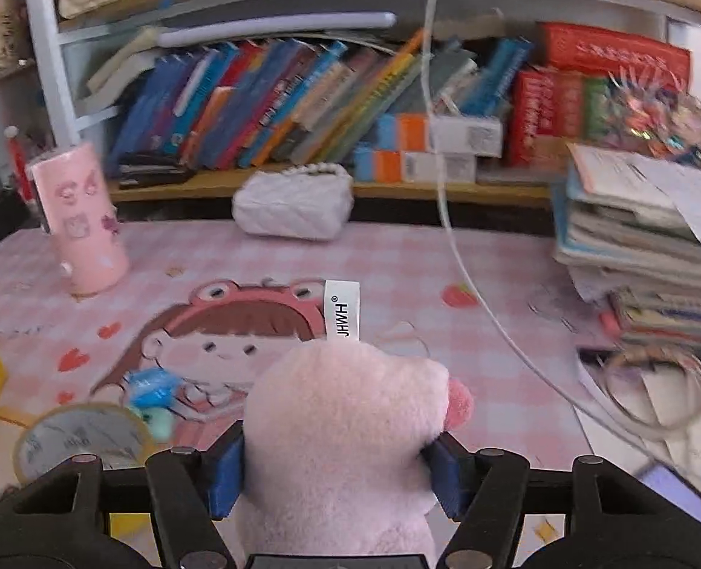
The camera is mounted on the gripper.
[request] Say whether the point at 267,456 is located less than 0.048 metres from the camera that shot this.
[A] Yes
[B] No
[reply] [B] No
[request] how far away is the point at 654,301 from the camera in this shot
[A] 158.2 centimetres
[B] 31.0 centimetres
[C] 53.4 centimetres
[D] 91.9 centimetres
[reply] [B] 31.0 centimetres
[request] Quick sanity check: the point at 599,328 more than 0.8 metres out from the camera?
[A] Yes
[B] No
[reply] [B] No
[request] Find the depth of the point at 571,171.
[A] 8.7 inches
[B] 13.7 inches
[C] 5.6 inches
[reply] [B] 13.7 inches
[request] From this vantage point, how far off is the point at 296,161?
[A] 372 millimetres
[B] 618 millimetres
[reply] [B] 618 millimetres
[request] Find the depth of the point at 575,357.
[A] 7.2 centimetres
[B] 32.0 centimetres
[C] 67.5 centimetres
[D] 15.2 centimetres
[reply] [B] 32.0 centimetres
